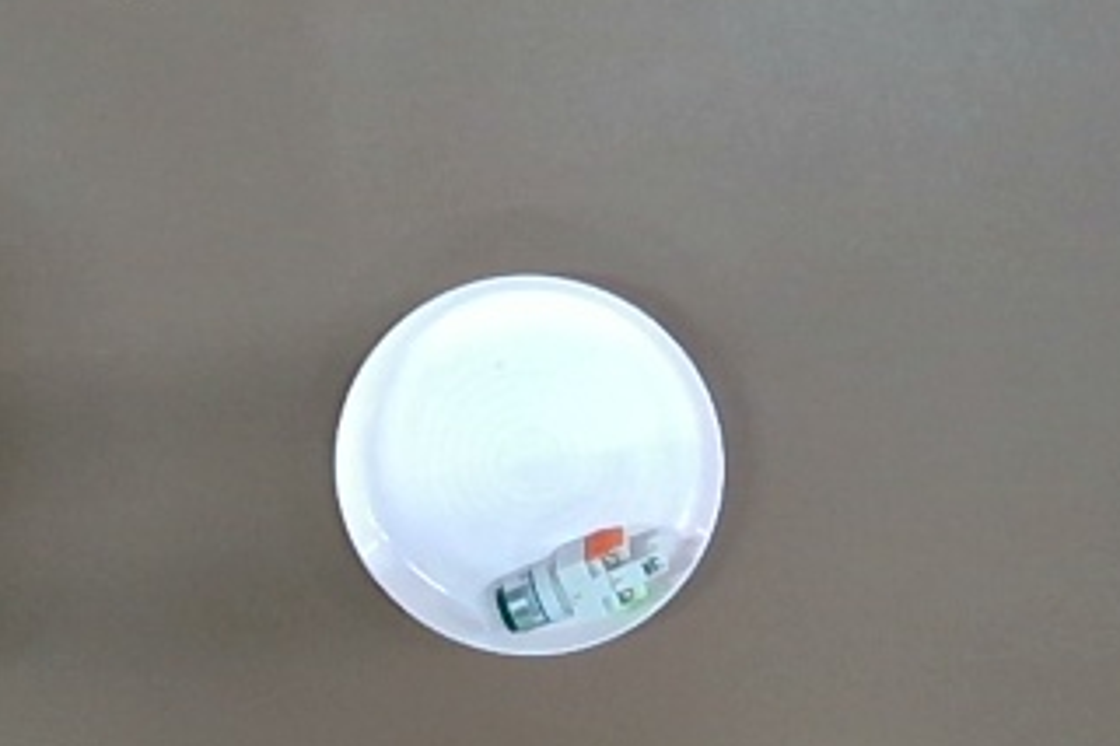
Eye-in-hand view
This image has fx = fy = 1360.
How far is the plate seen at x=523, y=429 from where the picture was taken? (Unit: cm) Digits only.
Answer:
65.5
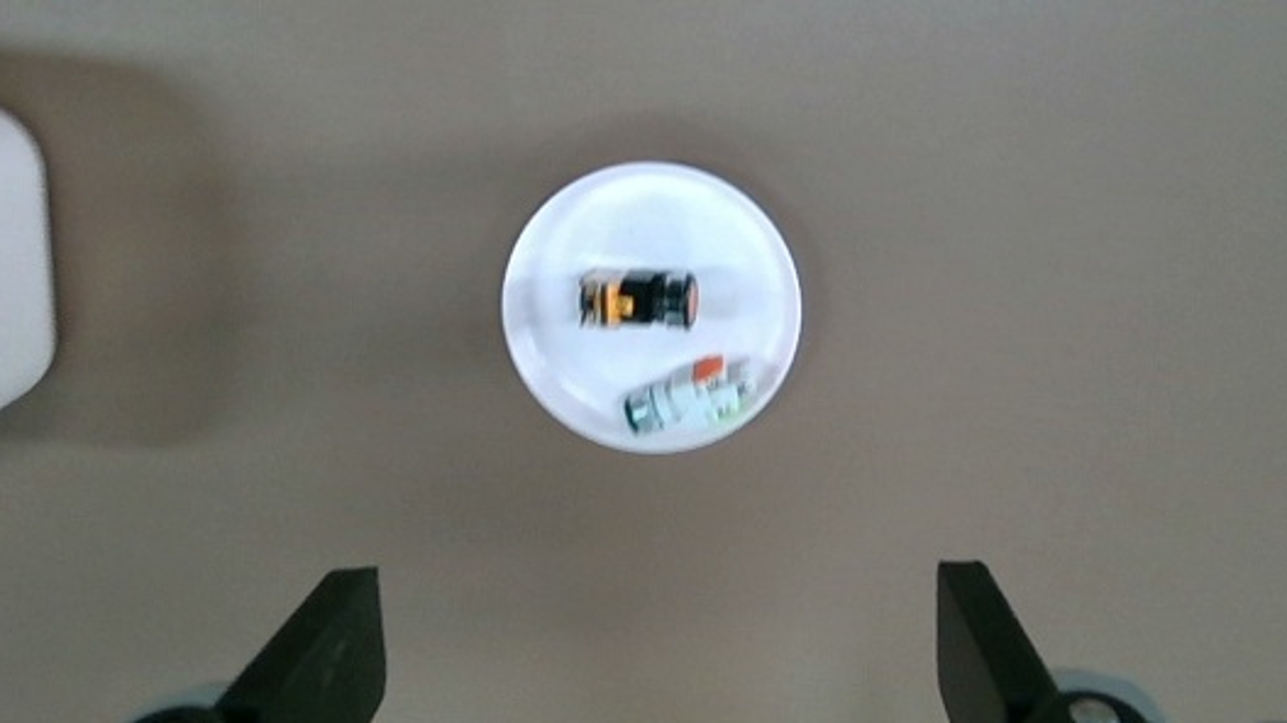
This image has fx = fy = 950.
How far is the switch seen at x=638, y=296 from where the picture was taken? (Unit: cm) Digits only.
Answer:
57.0
